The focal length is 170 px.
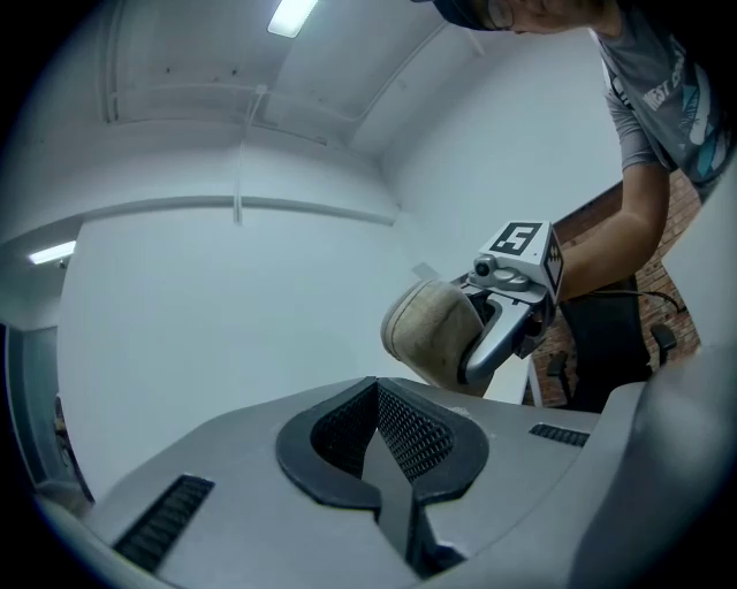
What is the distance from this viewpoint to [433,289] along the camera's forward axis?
0.120m

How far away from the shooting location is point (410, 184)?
1.696 metres

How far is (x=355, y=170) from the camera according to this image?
167.2 cm

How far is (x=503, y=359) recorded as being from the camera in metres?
0.131

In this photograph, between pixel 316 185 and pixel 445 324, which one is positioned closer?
pixel 445 324

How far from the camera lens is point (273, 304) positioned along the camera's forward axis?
81.4 centimetres

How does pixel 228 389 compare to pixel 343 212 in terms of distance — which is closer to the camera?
pixel 228 389

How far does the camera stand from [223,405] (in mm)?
520

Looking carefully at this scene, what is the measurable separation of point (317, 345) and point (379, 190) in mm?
1736

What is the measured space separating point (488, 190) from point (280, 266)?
1657 millimetres

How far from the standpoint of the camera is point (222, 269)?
719 mm

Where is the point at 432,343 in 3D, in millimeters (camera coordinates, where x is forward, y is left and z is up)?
(113, -42, -34)

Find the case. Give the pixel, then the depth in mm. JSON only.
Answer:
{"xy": [428, 334], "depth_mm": 110}

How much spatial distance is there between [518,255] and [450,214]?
157.7 centimetres

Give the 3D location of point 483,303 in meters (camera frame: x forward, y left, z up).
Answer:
(0.186, -0.134, -0.012)

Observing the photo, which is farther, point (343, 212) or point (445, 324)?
point (343, 212)

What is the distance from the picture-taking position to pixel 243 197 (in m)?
0.870

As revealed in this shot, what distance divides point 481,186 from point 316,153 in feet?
5.202
